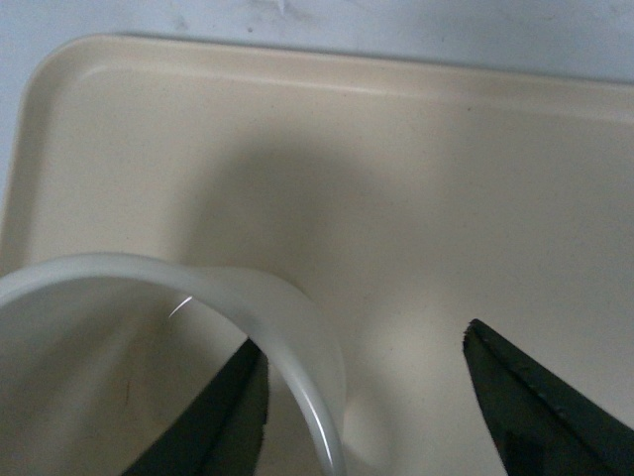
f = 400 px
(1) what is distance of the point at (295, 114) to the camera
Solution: 165 millimeters
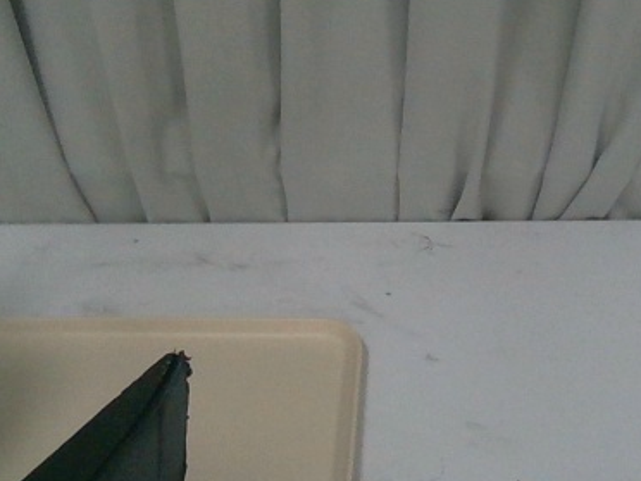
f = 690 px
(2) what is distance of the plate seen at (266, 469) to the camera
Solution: 406 millimeters
